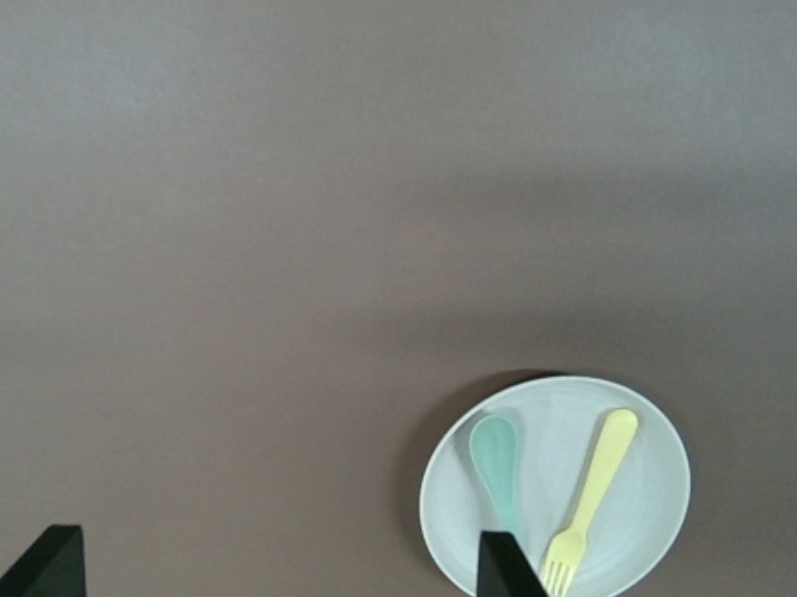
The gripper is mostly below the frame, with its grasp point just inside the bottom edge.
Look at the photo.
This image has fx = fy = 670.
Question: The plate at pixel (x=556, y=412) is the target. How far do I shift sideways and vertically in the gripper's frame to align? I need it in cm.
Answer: right: 18.2 / down: 3.7

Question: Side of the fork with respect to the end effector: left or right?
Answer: right

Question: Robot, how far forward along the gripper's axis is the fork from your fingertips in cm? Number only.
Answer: 34.2

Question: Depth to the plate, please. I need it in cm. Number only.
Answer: 49.3

